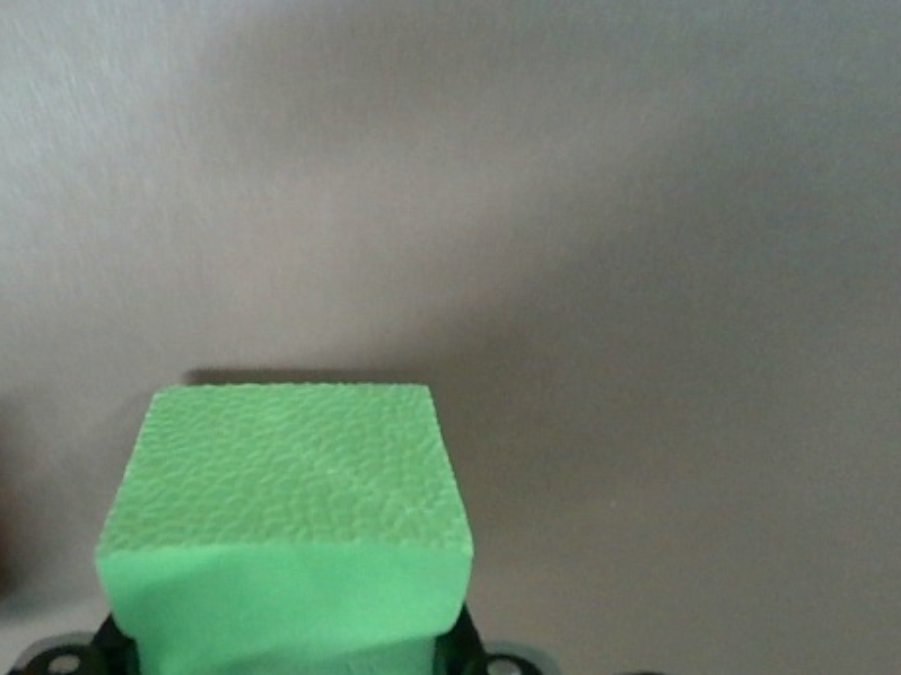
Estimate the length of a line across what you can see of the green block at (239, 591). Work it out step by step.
Real size: about 5.8 cm
Edges: (106, 591), (463, 591)
Size in pixels = 463 - 106 = 357 px
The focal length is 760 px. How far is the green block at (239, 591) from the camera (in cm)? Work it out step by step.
Distance from the camera = focal length * real size / size in pixels = 760 * 5.8 / 357 = 12.3 cm
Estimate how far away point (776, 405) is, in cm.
18.8
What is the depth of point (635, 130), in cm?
16.6
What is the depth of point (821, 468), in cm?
19.4
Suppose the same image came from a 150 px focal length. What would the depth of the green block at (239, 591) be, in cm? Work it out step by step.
Distance from the camera = focal length * real size / size in pixels = 150 * 5.8 / 357 = 2.4 cm
